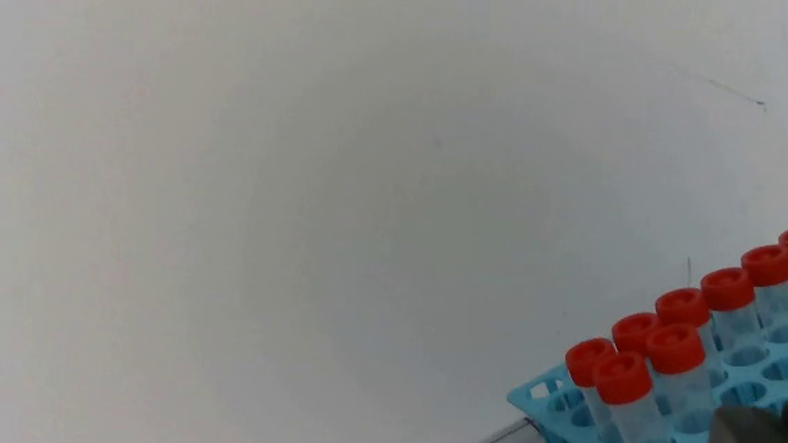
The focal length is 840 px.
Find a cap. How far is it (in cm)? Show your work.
Pixel: (728, 290)
Edges: (704, 297), (750, 281)
Span in pixels = √((750 − 704)² + (297 − 281)²) = 49 px
Real span ≈ 2.8 cm
Depth = focal length × real span / span in pixels = 840 × 2.8 / 49 = 48.0 cm
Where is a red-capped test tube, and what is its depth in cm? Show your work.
Pixel: (623, 376)
Edges: (611, 416), (655, 400)
Span in pixels = √((655 − 611)² + (416 − 400)²) = 47 px
Real span ≈ 2.6 cm
Depth = focal length × real span / span in pixels = 840 × 2.6 / 47 = 46.5 cm
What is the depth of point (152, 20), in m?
0.538
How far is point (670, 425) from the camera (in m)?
0.496
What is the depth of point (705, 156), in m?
0.690
